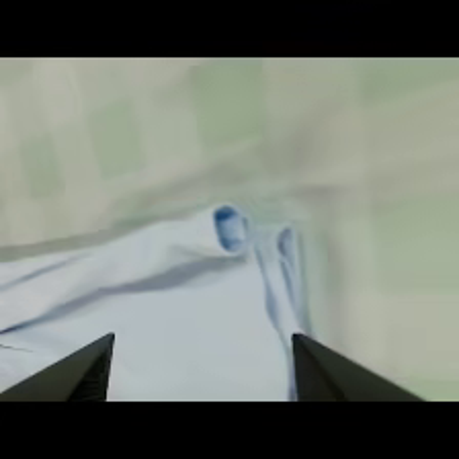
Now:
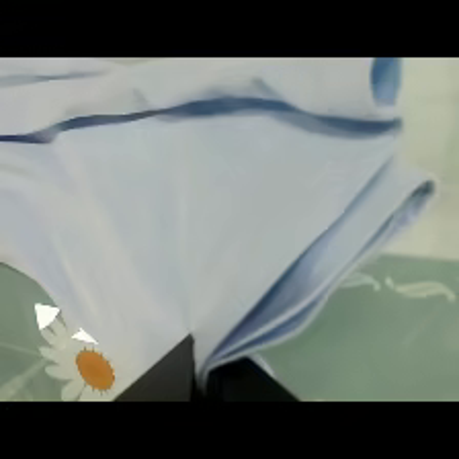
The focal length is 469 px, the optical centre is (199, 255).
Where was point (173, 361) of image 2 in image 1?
on the gripper
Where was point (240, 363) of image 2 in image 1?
on the gripper
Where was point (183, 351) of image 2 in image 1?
on the gripper
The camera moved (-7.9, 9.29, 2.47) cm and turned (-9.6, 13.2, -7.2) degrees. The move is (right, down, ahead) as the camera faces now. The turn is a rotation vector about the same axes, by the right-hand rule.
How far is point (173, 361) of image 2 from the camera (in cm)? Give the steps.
Same point in image 1: it moves with the camera, so can't triangulate
Depth ≈ 16.0 cm
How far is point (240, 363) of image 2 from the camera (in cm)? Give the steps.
Same point in image 1: it moves with the camera, so can't triangulate
Depth ≈ 16.0 cm
